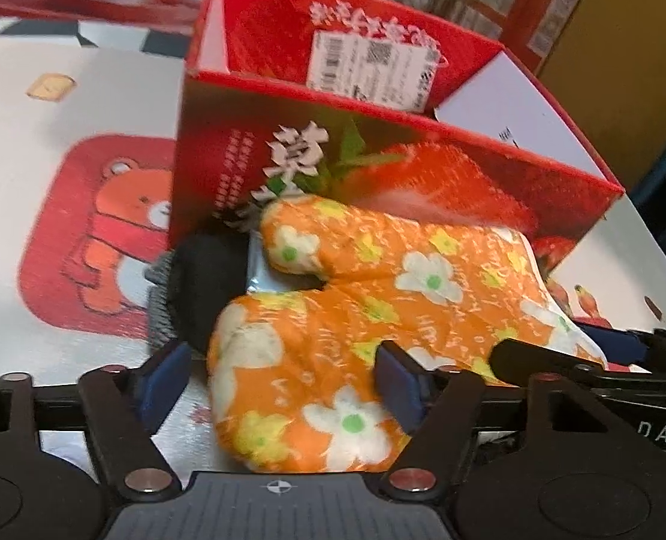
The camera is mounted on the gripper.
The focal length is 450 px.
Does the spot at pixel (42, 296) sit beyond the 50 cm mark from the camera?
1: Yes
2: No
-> 2
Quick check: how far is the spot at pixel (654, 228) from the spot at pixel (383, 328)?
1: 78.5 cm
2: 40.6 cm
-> 1
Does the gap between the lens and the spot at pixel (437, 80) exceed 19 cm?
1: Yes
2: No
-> 1
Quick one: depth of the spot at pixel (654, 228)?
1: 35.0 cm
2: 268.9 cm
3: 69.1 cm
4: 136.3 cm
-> 3
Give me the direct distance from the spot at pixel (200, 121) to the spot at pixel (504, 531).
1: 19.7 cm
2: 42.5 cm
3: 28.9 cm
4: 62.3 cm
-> 1
